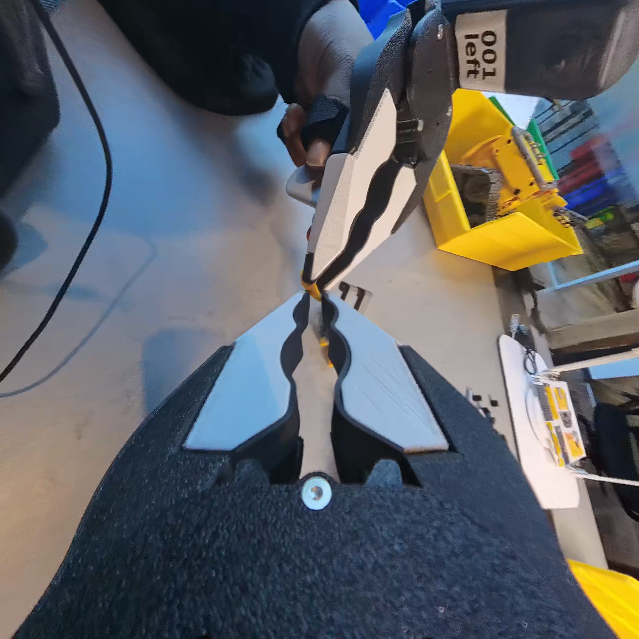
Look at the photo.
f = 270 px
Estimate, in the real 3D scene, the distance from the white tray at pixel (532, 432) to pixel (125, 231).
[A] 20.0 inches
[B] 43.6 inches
A
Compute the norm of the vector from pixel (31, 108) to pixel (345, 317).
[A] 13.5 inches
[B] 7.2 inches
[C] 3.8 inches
B
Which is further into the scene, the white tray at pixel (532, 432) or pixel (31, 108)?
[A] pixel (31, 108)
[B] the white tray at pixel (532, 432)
B
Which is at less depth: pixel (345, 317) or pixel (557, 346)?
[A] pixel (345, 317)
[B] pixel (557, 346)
A
